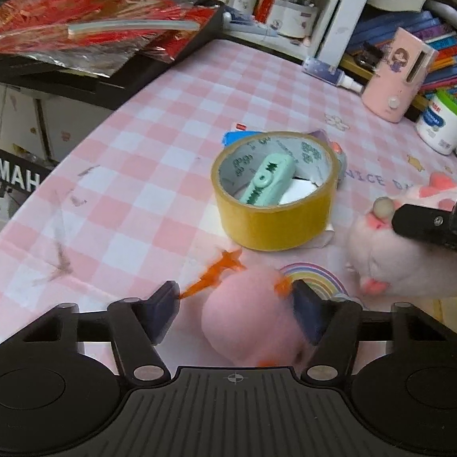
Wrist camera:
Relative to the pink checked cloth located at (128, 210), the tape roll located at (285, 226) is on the right in the image.
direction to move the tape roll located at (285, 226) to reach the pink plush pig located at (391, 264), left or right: right
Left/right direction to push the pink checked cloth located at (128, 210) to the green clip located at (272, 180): right.
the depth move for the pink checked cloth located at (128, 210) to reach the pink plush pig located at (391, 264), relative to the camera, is closer
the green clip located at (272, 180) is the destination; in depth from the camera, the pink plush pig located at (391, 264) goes farther
